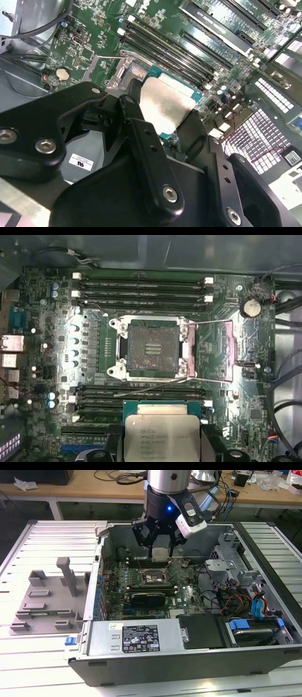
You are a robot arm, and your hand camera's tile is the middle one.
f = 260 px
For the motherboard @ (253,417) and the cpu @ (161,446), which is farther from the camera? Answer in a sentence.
Measured from the camera, the farther of the motherboard @ (253,417) and the cpu @ (161,446) is the motherboard.
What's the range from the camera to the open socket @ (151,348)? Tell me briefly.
The scene depth at the open socket @ (151,348) is 303 millimetres.
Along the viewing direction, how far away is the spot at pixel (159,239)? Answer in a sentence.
The estimated depth of the spot at pixel (159,239) from the camera is 220 millimetres.
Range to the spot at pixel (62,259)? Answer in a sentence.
The distance from the camera to the spot at pixel (62,259) comes out to 278 millimetres.
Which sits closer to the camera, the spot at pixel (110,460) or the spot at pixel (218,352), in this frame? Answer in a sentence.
Of the spot at pixel (218,352) and the spot at pixel (110,460), the one nearer the lens is the spot at pixel (110,460).
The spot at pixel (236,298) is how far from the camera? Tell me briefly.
The spot at pixel (236,298) sits 309 millimetres from the camera.
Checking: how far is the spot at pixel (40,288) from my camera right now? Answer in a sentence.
The spot at pixel (40,288) appears at a camera distance of 302 millimetres.
